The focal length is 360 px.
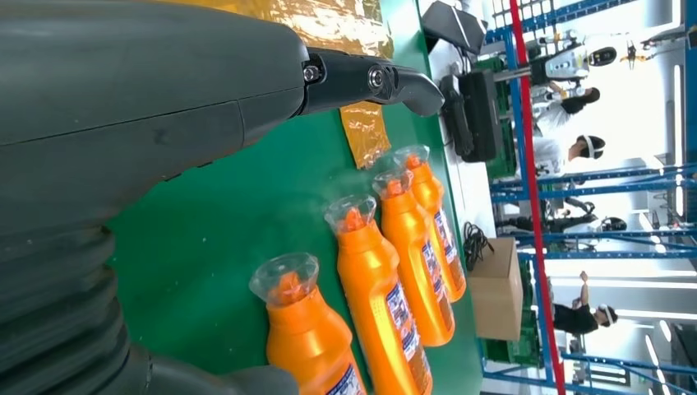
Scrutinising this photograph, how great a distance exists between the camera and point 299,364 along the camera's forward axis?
29.7cm

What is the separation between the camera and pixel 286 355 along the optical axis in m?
0.302

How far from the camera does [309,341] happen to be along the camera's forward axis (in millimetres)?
301

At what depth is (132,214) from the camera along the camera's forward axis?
0.760 feet

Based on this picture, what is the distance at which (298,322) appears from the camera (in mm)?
301
